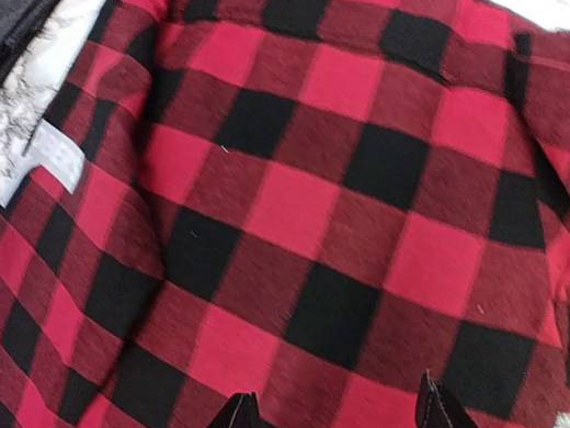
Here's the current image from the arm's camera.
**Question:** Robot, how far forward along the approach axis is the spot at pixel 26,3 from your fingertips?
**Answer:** 267 mm

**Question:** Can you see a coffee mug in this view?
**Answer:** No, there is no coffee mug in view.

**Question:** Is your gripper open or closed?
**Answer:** It looks open.

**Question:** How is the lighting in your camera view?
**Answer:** The scene is evenly and fairly brightly lit, with the pattern clearly visible.

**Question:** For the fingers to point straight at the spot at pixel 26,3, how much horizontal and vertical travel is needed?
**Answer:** Left by 303 mm and up by 172 mm

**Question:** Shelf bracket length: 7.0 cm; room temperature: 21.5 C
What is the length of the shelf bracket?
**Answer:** The shelf bracket is 7.0 cm long.

